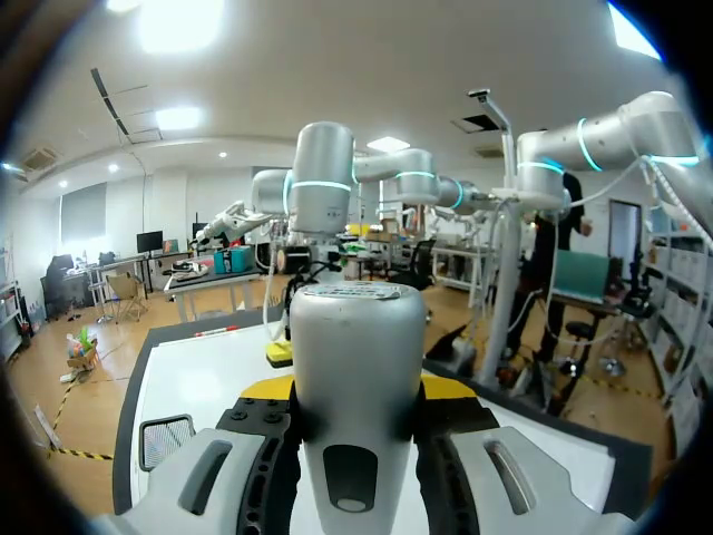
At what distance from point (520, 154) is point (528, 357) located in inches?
53.69

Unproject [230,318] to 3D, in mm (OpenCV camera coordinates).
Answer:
(-455, 145, 712)

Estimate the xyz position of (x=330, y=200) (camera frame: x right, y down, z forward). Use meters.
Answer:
(-0.048, -0.115, 0.342)

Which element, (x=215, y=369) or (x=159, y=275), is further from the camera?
(x=159, y=275)

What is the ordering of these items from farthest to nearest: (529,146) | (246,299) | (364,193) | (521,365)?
(364,193) → (246,299) → (521,365) → (529,146)

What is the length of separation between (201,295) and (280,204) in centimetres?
348.5

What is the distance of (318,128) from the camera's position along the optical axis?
31.5 cm

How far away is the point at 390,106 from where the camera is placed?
244.2 centimetres

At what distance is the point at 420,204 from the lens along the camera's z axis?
0.737 metres

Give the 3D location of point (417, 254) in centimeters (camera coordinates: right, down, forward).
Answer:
(58.0, -22.5, 244.8)

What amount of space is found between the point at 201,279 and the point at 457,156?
4876 mm

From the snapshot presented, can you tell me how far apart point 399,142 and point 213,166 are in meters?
3.762

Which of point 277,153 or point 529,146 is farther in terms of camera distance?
point 277,153

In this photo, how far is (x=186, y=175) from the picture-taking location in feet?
11.295

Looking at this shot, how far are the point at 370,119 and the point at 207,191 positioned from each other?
3.455 meters

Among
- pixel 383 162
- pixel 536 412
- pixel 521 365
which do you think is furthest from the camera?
pixel 521 365

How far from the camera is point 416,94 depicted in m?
2.079

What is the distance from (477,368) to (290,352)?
4.153 feet

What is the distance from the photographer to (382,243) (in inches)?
178.83

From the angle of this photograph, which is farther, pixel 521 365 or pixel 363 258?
pixel 363 258

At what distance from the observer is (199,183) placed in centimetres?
369.5

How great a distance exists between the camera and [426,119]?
9.044 feet

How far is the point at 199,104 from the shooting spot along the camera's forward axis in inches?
67.50
